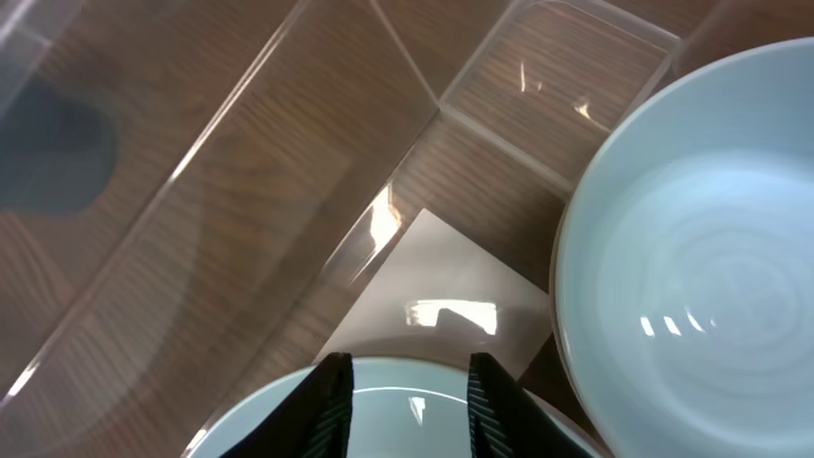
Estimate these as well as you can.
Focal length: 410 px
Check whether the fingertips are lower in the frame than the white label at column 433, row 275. Yes.
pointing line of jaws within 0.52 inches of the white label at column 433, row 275 No
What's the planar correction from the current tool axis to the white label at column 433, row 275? You'd move 1.2 centimetres right and 2.2 centimetres down.
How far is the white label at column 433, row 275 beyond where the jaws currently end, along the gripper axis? Around 8.2 centimetres to go.
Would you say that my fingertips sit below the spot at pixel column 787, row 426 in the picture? No.
